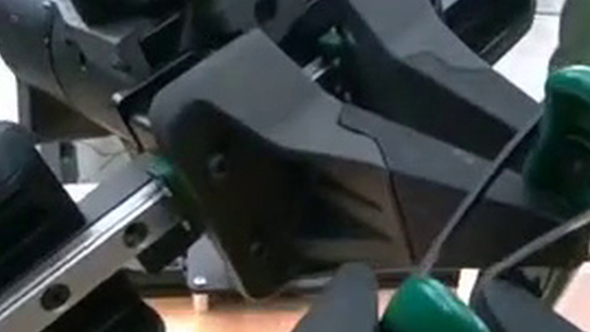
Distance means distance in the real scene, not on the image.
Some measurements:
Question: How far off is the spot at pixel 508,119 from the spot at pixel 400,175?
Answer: 1.0 in

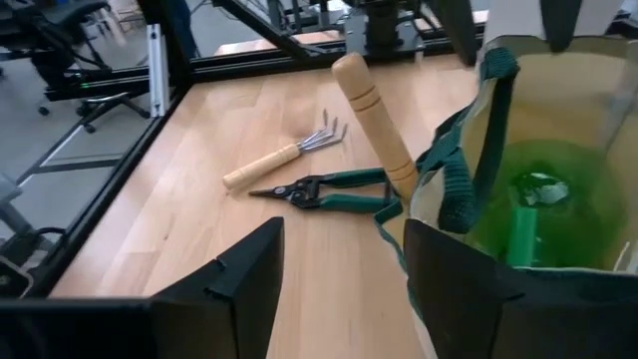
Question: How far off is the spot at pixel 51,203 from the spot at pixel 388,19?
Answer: 79.8 in

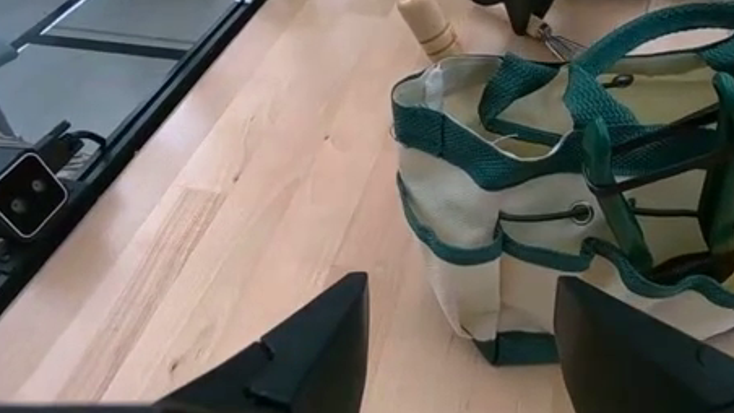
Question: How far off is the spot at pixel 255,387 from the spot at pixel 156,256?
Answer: 12.6 in

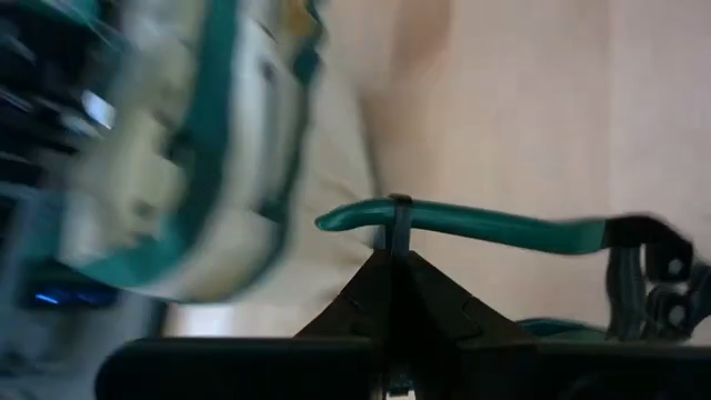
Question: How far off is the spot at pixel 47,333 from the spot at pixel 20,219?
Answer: 36.5 in

